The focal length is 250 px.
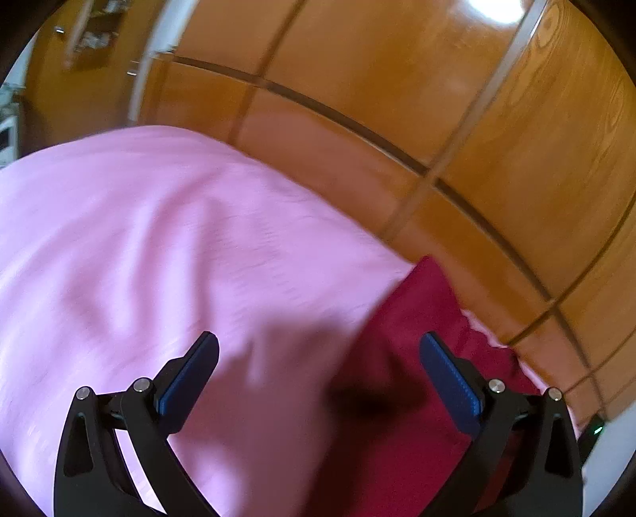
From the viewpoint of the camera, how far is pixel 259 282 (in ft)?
0.727

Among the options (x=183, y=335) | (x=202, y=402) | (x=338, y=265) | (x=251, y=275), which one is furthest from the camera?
(x=338, y=265)

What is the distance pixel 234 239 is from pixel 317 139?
287 millimetres

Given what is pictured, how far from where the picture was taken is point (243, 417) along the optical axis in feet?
0.444

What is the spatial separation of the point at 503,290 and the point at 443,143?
1.013 feet

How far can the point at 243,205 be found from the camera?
11.48 inches

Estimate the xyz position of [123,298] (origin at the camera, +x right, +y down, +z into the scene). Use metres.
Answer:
(-0.148, 0.026, 0.144)

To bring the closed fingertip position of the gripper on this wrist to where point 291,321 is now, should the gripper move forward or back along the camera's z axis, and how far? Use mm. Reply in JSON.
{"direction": "forward", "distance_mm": 78}

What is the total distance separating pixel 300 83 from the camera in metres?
0.375

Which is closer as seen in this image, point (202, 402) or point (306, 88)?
point (202, 402)

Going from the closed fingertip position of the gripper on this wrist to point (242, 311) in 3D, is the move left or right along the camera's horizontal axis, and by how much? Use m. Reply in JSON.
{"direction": "left", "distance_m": 0.060}

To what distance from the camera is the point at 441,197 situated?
37.9 centimetres

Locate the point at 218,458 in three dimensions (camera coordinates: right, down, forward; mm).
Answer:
(-59, 119, 105)

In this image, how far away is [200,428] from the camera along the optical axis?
4.47 inches

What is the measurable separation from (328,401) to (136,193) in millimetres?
292

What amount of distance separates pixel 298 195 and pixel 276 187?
3.7cm

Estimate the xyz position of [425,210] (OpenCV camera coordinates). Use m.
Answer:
(0.198, -0.096, 0.402)

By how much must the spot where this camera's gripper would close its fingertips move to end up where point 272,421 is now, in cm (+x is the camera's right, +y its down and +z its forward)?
(-3.0, 7.4, 1.2)

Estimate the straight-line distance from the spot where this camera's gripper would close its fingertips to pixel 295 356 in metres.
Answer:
0.072

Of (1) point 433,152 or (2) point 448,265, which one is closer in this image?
(1) point 433,152

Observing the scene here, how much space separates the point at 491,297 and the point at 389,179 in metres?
0.318

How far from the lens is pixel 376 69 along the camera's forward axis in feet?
1.029

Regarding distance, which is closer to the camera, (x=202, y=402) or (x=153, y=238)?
(x=202, y=402)

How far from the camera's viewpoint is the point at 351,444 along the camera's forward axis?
0.473 ft

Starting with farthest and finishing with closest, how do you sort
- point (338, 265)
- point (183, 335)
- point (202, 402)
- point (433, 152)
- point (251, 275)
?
1. point (433, 152)
2. point (338, 265)
3. point (251, 275)
4. point (183, 335)
5. point (202, 402)

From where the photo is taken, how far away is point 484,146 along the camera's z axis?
0.991 ft

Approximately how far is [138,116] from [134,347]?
0.891 m
